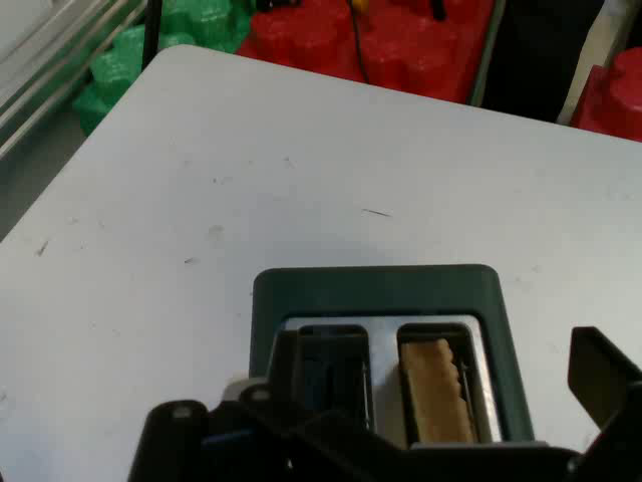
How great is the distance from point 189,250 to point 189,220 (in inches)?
1.39

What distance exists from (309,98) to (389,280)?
1.288 ft

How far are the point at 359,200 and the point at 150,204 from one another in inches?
7.71

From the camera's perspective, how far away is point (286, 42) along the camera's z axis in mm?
837

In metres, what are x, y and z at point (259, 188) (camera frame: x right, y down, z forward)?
(-0.060, -0.050, 0.582)

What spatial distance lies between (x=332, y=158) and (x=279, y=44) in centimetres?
30.7

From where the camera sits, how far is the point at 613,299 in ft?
1.649

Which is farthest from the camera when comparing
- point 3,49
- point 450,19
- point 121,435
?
point 450,19

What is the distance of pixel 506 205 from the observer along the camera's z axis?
22.28 inches

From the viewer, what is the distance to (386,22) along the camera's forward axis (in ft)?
2.834

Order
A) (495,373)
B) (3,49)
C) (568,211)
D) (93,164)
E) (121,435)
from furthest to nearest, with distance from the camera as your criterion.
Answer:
(3,49) > (93,164) > (568,211) > (121,435) > (495,373)

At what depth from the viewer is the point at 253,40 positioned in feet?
2.868

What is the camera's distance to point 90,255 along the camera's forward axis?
0.535 m

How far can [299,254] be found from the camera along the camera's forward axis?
1.751ft

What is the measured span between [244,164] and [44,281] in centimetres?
21.0

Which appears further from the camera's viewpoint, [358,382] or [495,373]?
[358,382]

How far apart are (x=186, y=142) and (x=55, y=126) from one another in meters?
0.302

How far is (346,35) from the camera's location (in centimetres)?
87.2

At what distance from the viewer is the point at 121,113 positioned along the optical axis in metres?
0.649

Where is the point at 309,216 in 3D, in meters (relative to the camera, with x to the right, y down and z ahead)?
(-0.011, -0.022, 0.560)

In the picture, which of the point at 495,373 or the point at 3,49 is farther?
the point at 3,49

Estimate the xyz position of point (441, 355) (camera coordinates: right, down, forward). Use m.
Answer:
(0.048, 0.046, 0.243)

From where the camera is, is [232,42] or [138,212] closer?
[138,212]
